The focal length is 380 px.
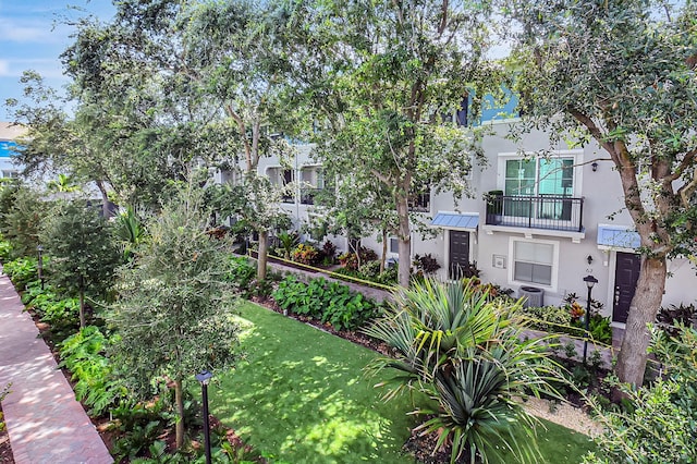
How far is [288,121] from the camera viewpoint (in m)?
12.3

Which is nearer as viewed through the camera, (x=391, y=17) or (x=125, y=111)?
(x=391, y=17)

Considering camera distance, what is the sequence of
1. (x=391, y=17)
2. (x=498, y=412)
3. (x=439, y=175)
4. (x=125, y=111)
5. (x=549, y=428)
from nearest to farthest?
1. (x=498, y=412)
2. (x=549, y=428)
3. (x=391, y=17)
4. (x=439, y=175)
5. (x=125, y=111)

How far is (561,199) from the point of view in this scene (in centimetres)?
1180

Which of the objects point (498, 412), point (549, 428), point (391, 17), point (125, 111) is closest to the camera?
point (498, 412)

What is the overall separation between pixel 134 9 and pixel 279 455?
43.6 ft

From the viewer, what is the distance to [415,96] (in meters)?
9.71

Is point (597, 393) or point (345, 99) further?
point (345, 99)

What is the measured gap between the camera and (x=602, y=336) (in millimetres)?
9844

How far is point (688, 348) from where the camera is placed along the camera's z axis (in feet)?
8.70

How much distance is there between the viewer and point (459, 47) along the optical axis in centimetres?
927

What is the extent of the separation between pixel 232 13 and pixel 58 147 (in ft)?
62.3

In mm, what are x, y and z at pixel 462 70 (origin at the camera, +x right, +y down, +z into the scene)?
(2845, -4044, 9477)

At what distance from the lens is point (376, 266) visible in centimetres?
1606

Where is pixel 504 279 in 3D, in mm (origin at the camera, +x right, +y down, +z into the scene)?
(5618, 1703, 13625)

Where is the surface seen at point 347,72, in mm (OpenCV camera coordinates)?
(-14, -4006, 9516)

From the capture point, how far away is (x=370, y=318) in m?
10.8

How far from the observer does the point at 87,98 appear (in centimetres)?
1289

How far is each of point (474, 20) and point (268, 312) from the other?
1026cm

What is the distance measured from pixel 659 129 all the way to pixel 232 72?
9655 millimetres

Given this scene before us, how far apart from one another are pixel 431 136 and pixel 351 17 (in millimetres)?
3416

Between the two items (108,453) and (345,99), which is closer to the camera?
(108,453)

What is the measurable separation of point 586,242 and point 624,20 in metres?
8.08
